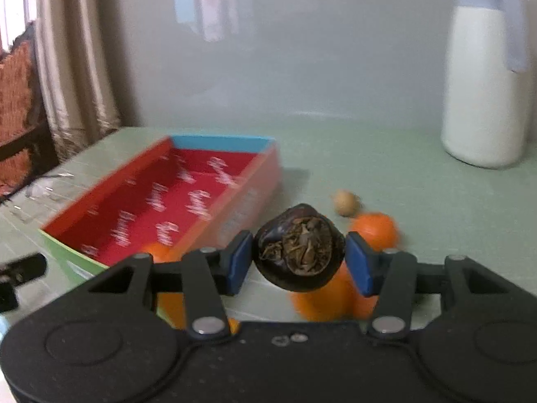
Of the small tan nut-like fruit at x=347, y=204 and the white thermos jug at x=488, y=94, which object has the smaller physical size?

the small tan nut-like fruit

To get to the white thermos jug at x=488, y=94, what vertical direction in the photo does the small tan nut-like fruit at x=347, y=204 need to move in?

up

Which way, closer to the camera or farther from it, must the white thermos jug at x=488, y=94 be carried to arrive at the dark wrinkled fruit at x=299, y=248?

closer

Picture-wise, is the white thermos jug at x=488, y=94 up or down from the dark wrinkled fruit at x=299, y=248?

up

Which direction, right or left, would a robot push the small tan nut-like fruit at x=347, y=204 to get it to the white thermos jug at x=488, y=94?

right

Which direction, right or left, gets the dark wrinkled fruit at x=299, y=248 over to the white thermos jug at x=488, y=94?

right

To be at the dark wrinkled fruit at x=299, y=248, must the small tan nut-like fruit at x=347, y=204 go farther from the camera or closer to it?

closer

